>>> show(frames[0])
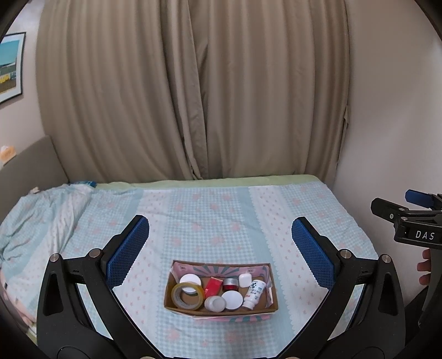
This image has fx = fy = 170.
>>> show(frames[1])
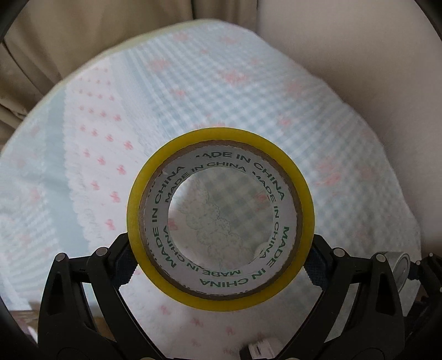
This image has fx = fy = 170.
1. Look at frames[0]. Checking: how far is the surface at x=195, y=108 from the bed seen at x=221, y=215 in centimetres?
~56.4 cm.
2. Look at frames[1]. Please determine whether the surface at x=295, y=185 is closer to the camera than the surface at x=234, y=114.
Yes.
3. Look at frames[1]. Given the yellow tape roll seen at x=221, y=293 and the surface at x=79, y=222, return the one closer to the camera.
The yellow tape roll seen at x=221, y=293.
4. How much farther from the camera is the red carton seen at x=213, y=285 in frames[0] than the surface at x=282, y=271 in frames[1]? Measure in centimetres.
37.4 cm.
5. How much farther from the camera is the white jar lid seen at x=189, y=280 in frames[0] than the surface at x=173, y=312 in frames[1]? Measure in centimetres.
31.9 cm.
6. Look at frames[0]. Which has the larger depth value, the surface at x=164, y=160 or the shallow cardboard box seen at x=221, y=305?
The surface at x=164, y=160.
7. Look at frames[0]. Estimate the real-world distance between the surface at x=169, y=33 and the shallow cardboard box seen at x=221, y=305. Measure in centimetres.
~114.4 cm.
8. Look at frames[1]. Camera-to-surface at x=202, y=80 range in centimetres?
~23.0 cm.
